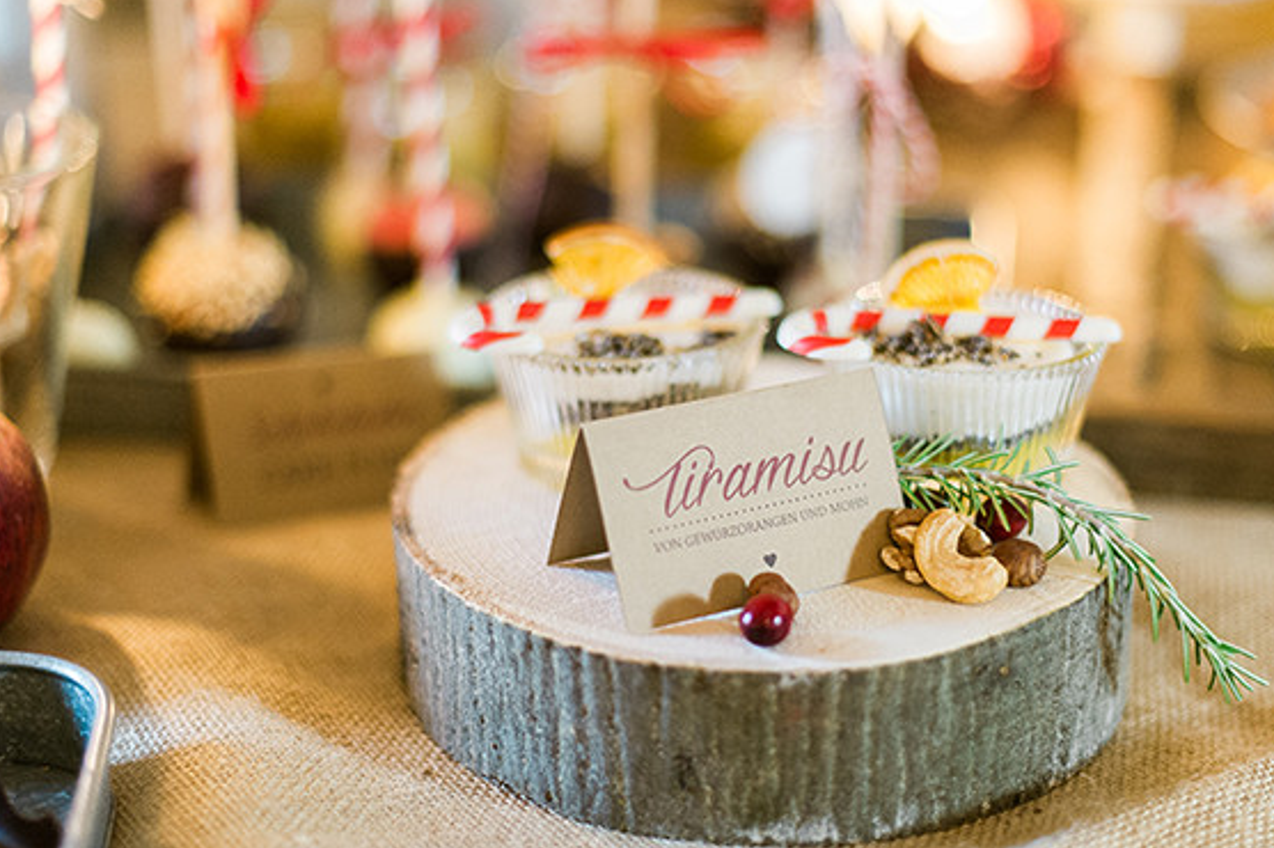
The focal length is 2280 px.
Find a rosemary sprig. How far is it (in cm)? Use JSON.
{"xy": [1078, 535], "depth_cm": 62.5}
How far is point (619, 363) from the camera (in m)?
0.643
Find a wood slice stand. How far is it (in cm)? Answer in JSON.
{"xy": [722, 697], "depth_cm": 56.7}
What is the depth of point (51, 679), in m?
0.607
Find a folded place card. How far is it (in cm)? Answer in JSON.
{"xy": [732, 493], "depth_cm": 59.5}
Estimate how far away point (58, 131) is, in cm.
72.8
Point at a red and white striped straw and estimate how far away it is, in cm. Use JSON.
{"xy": [956, 324], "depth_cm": 64.0}
